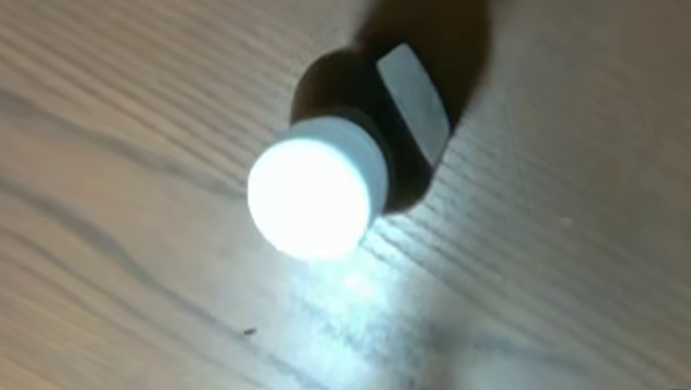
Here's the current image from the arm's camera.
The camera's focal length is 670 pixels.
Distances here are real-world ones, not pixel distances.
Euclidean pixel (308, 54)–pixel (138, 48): 70 millimeters.
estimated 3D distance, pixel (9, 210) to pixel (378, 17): 191 millimeters.
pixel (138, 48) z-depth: 266 millimeters.
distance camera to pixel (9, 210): 308 millimeters.
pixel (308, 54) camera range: 250 millimeters.
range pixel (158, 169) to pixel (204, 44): 57 millimeters.
